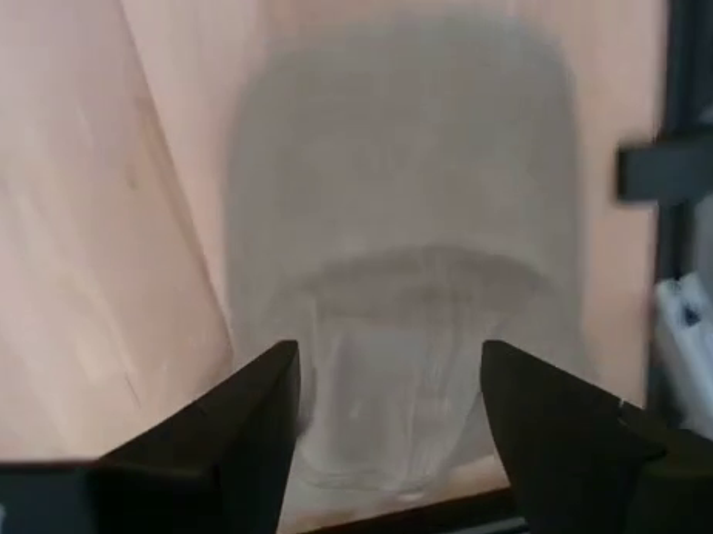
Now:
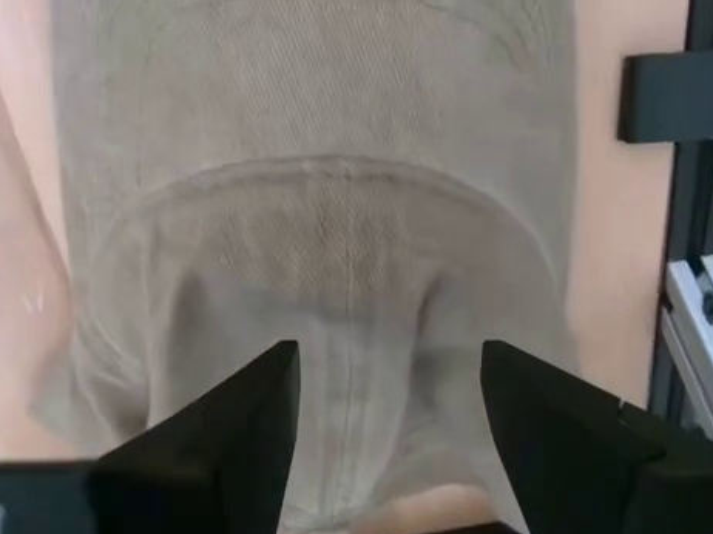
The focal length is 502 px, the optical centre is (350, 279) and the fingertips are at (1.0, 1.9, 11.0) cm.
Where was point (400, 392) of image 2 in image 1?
[464, 389]
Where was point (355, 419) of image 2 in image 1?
[436, 411]
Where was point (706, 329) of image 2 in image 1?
[683, 332]
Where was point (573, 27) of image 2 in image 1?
[580, 131]
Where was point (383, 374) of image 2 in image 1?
[452, 377]
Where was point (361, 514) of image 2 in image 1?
[434, 480]
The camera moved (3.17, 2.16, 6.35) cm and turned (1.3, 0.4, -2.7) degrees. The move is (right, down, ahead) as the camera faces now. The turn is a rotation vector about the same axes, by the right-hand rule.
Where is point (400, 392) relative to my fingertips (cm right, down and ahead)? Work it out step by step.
Match in image 1: (464, 389)
Lens distortion: small
Corrected for the turn = (464, 389) rotated by (-1.3, -0.4, 2.7) degrees = (455, 406)
Shift in x = 455 - 400 = 55 px
Pixels from centre = 455 - 350 = 105 px
Depth = (focal length * move right - pixels from centre * move ahead) / shift = (502 * 3.17 - 105 * 6.35) / 55 = (1591.34 - 666.75) / 55 = 924.59 / 55 = 16.8 cm
Right of the camera = (x - centre x) * depth / focal length = (400 - 350) * 16.8 / 502 = 1.7 cm
Down from the camera = (y - centre y) * depth / focal length = (392 - 279) * 16.8 / 502 = 3.8 cm
Offset = (right, down, depth) - fingertips = (1.7, 3.8, 16.8) - (1.0, 1.9, 11.0) = (0.7, 1.9, 5.8) cm
If I closed now, would that point be between the fingertips? no
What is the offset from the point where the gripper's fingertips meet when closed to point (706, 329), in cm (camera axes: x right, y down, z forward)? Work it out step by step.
Match in image 1: (683, 332)
Lens distortion: small
Corrected for the turn = (683, 332) rotated by (-1.3, -0.4, 2.7) degrees = (676, 359)
Shift in x = 676 - 706 = -30 px
Pixels from centre = 676 - 350 = 326 px
Depth = (focal length * move right - pixels from centre * move ahead) / shift = (502 * 3.17 - 326 * 6.35) / (-30) = (1591.34 - 2070.1) / (-30) = -478.76 / (-30) = 16.0 cm
Right of the camera ~ 11.5 cm
Down from the camera ~ 1.6 cm
Offset = (right, down, depth) - fingertips = (11.5, 1.6, 16.0) - (1.0, 1.9, 11.0) = (10.5, -0.3, 5.0) cm
If I closed now, would that point be between the fingertips? no
